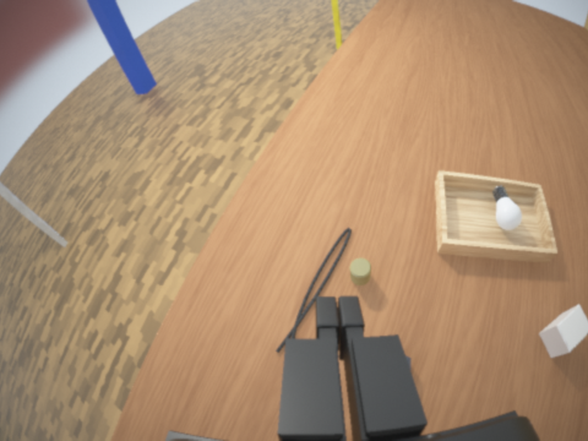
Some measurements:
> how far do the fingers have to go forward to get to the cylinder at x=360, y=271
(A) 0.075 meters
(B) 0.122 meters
B
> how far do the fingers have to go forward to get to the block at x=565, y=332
0.029 meters.
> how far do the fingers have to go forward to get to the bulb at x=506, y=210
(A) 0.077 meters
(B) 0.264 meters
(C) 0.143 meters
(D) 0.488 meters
C
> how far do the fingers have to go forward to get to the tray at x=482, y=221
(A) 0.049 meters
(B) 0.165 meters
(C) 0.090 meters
B
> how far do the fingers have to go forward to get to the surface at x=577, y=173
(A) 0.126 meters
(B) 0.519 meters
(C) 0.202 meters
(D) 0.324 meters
C
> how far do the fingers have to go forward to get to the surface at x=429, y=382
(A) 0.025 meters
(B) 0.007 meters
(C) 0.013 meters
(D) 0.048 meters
D
